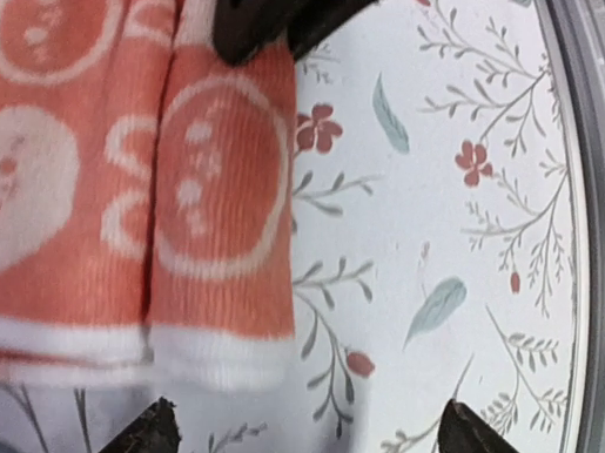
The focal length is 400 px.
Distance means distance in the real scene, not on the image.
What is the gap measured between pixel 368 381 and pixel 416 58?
4.83 inches

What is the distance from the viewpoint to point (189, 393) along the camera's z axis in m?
0.108

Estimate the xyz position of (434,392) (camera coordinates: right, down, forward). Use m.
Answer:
(0.045, 0.057, 0.125)

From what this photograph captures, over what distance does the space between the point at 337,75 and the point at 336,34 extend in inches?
0.75

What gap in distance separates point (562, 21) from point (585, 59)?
0.088ft

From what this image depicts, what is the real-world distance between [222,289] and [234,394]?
4.9cm

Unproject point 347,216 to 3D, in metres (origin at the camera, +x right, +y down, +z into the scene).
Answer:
(0.014, -0.003, 0.128)

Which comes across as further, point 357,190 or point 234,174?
point 357,190

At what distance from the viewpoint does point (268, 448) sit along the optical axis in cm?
11.0

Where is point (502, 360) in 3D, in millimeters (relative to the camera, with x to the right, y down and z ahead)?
(75, 51, 132)

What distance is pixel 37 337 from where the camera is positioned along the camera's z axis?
0.080m

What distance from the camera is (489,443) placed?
6.9 centimetres

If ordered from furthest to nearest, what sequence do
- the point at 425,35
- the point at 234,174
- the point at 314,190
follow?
the point at 425,35 > the point at 314,190 > the point at 234,174

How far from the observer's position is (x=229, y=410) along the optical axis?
0.360 ft

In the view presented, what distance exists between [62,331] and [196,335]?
0.036 meters

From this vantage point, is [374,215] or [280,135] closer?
[280,135]

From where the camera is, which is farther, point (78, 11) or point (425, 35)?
point (425, 35)

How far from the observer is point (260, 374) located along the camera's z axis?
0.082 metres

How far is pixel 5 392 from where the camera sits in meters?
0.094

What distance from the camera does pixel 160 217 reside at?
0.086 meters

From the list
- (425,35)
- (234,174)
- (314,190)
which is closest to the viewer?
(234,174)

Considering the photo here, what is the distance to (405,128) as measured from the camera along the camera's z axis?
0.139m

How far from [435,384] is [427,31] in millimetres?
140
